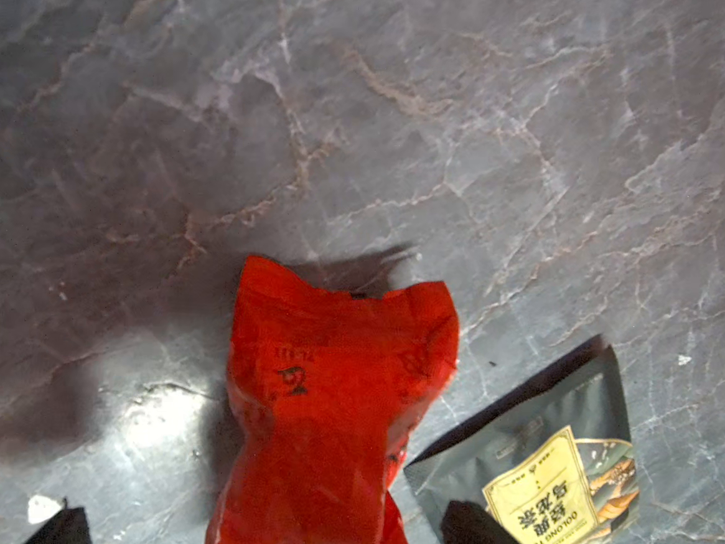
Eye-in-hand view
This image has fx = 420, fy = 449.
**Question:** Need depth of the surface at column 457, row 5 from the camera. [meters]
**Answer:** ~0.110 m

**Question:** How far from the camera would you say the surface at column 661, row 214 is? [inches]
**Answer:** ~6.1 in

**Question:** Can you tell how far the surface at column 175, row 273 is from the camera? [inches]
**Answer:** ~3.8 in

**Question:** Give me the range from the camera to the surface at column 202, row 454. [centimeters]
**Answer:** ~11.1 cm

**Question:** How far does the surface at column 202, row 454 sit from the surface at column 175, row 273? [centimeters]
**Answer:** ~5.1 cm

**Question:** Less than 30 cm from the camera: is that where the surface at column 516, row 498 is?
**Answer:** yes

